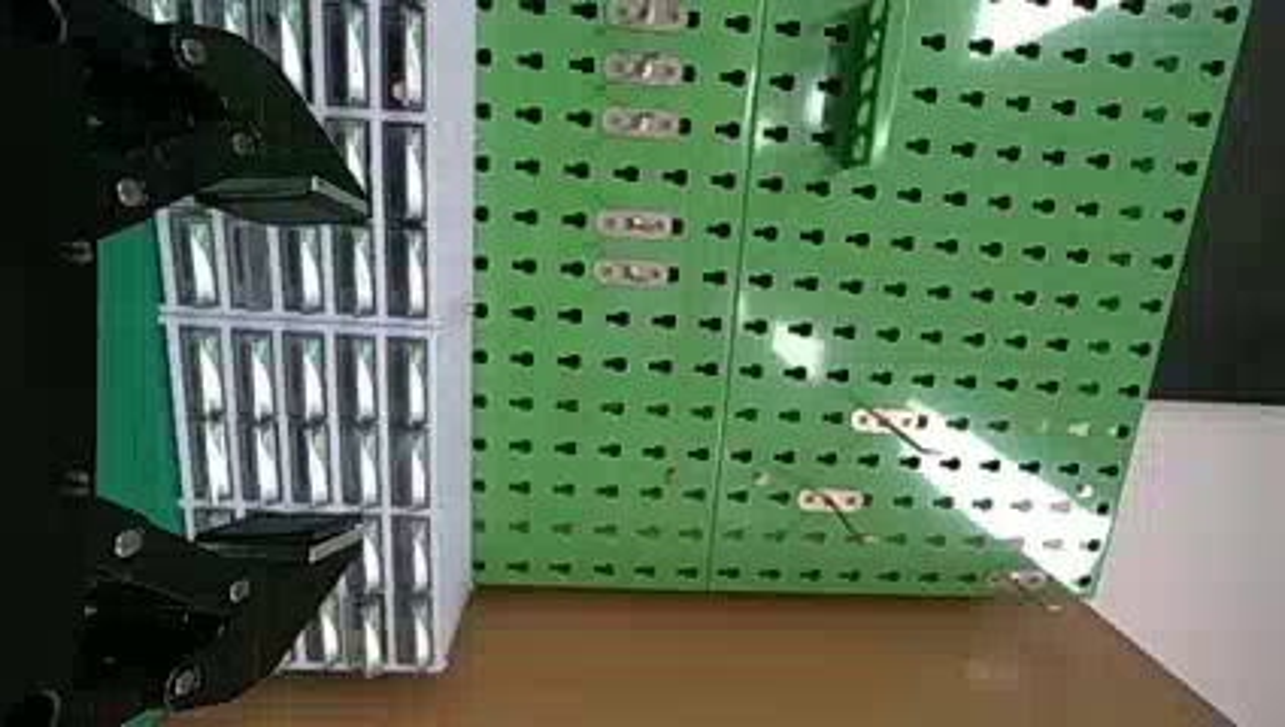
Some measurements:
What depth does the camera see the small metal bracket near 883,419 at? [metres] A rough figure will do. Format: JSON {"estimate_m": 0.84}
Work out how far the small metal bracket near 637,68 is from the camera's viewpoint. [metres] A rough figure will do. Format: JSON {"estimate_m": 0.72}
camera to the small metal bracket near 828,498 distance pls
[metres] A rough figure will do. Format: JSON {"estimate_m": 0.86}
